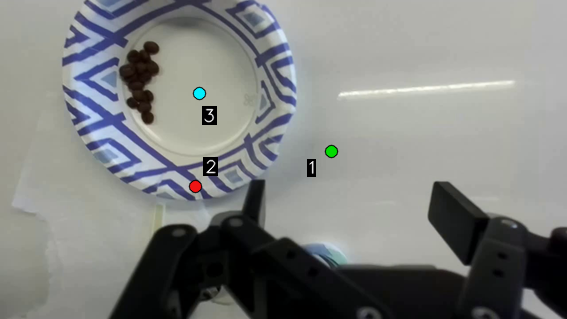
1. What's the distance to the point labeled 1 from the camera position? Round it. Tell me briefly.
About 25 centimetres from the camera.
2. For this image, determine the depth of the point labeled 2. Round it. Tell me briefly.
Somewhere near 23 centimetres.
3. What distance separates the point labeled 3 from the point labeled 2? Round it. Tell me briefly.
approx 7 centimetres
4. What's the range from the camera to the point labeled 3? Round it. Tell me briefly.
About 24 centimetres from the camera.
